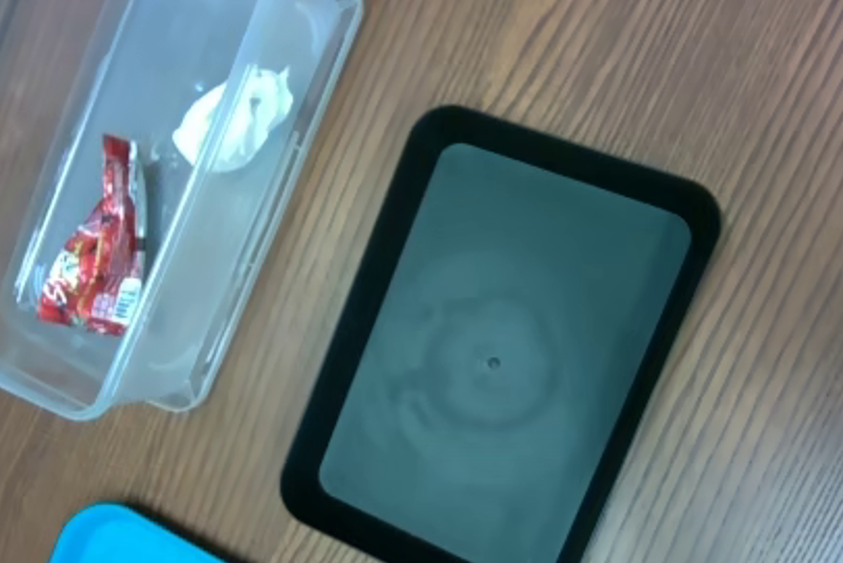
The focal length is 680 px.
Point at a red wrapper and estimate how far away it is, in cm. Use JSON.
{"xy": [92, 285], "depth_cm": 45.6}
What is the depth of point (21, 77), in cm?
47.5
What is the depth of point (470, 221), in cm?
43.2
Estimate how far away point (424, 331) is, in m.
0.439
